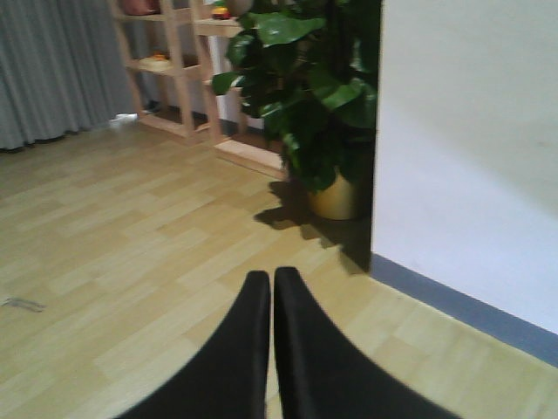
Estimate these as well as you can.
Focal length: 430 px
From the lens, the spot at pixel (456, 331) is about 134.0 centimetres away.
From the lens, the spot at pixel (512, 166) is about 108.1 centimetres away.
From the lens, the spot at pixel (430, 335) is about 133.4 centimetres away.
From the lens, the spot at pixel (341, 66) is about 149.2 centimetres away.
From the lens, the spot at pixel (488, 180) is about 113.4 centimetres away.
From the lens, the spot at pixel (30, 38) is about 289.9 centimetres away.
